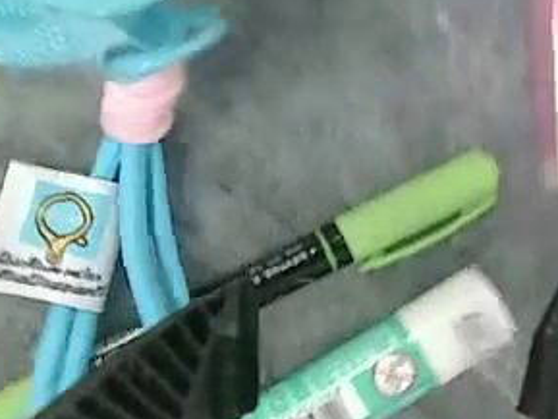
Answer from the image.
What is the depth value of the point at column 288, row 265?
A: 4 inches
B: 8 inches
B: 8 inches
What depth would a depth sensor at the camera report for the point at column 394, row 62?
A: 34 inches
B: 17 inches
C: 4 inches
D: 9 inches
D: 9 inches
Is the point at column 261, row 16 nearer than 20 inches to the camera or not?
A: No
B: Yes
B: Yes
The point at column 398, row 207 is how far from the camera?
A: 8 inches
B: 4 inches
A: 8 inches
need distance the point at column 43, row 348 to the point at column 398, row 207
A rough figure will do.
4 inches.
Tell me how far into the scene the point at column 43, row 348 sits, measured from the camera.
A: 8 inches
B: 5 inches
A: 8 inches
